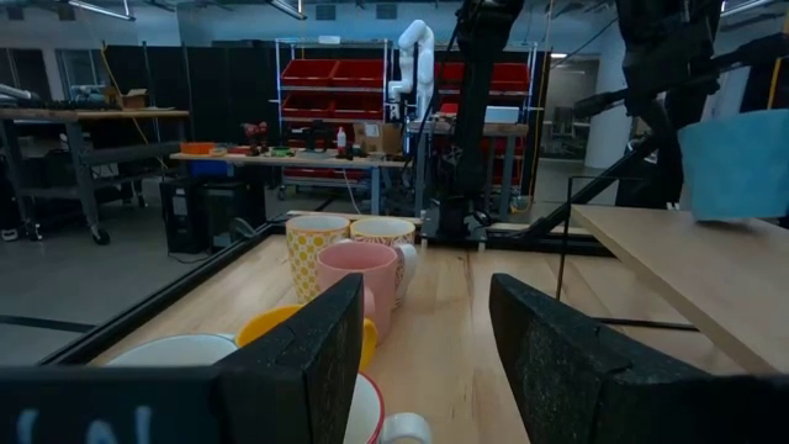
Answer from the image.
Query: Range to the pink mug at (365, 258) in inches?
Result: approx. 18.8 inches
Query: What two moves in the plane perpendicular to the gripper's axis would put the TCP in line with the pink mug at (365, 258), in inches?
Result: left by 1.9 inches, then down by 5.6 inches
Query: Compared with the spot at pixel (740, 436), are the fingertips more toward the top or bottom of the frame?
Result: top
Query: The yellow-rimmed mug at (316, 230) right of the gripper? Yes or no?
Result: no
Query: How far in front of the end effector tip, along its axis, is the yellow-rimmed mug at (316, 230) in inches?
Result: approx. 15.5 inches
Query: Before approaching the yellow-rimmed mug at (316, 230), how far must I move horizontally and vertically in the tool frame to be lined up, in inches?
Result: left by 4.7 inches, then down by 5.1 inches
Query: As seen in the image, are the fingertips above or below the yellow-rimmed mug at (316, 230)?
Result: below
